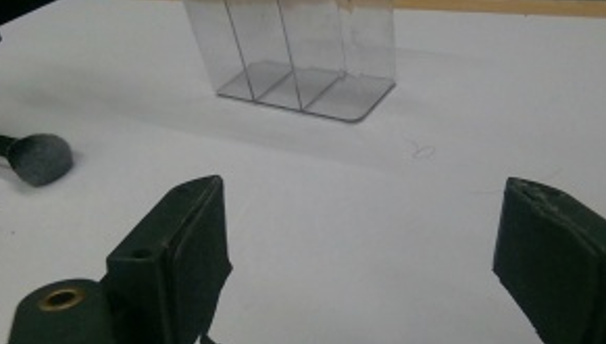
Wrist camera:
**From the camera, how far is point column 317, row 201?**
It's roughly 0.234 m from the lens.

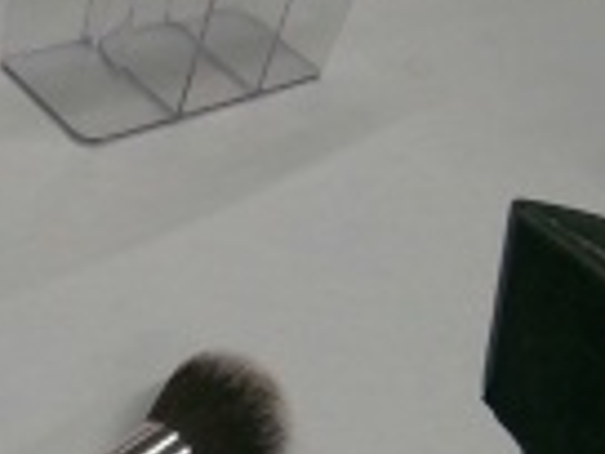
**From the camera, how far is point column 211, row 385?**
It's roughly 0.235 m from the lens.

